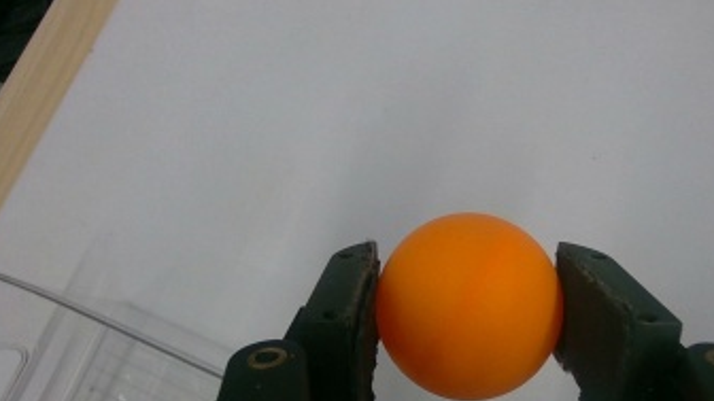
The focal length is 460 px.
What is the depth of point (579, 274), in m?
0.08
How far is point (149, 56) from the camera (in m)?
0.33
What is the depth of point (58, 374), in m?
0.28
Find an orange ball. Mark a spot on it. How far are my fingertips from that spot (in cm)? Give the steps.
Where the fingertips would meet: pixel (466, 281), depth ≈ 11.4 cm
Orange ball: pixel (468, 291), depth ≈ 7.7 cm
Ahead = object depth - fingertip depth = 7.7 - 11.4 = -3.7 cm
Right of the fingertips ≈ -0.3 cm
Down from the fingertips ≈ -0.1 cm
Distance = √(ahead² + right² + down²) = √((-3.7)² + (-0.3)² + (-0.1)²) = 3.7 cm
